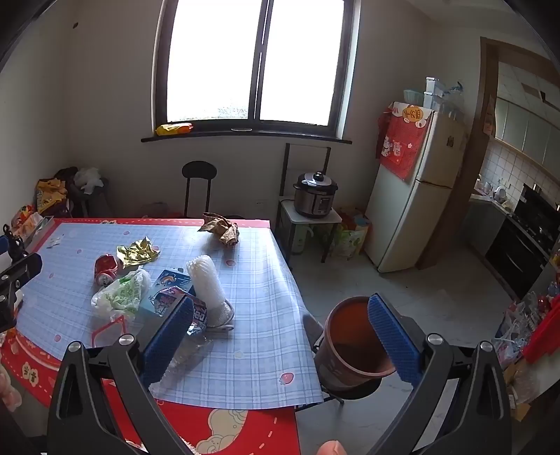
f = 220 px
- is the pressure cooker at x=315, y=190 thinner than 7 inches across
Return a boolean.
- false
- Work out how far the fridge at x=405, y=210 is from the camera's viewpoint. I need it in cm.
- 137.3 centimetres
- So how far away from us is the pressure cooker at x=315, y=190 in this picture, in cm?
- 135.1 centimetres
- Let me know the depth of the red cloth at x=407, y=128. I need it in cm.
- 122.8 centimetres
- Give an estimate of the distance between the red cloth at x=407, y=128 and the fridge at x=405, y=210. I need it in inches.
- 24.2 inches
